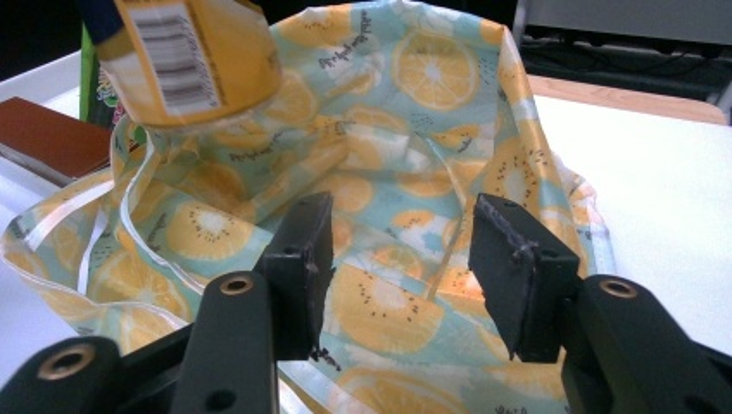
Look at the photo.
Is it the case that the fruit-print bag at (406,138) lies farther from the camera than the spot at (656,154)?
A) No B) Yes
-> A
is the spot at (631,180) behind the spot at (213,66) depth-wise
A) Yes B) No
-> A
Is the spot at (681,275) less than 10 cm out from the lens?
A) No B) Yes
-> A
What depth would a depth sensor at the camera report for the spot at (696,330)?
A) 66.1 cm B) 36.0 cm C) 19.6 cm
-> C
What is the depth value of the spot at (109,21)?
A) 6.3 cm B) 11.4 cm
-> B
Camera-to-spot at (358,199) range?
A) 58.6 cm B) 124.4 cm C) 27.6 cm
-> C
